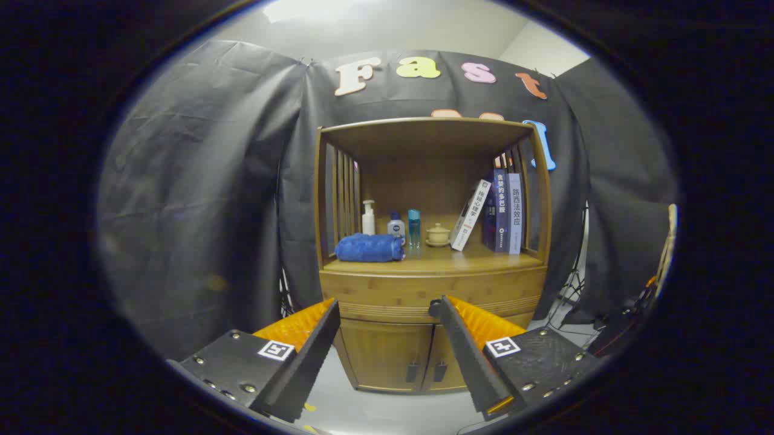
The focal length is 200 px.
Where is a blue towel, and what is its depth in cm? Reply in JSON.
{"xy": [358, 248], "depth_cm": 48.7}
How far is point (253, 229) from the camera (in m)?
0.657
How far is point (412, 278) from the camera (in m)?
0.400
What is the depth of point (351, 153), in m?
0.630
